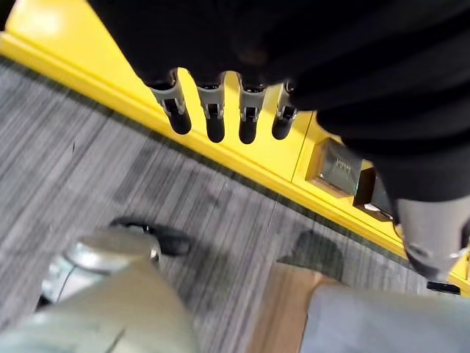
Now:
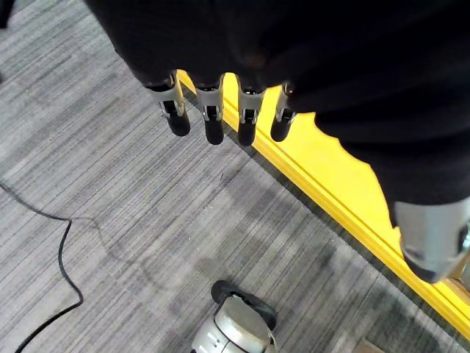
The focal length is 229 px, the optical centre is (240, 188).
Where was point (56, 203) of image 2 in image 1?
out of view
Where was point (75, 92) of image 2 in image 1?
out of view
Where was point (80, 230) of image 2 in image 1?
out of view
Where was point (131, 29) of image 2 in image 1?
on the gripper
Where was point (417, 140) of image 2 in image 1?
on the gripper
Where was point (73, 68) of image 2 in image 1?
out of view
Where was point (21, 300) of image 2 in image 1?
out of view
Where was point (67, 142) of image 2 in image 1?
out of view
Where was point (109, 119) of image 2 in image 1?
out of view
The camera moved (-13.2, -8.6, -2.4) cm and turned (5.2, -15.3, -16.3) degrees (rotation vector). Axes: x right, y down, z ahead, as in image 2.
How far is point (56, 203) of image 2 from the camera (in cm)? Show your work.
Match in image 1: out of view, so can't triangulate
Depth by eye: about 56.7 cm
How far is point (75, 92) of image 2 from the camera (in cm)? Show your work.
Match in image 1: out of view, so can't triangulate
Depth by eye: about 62.9 cm
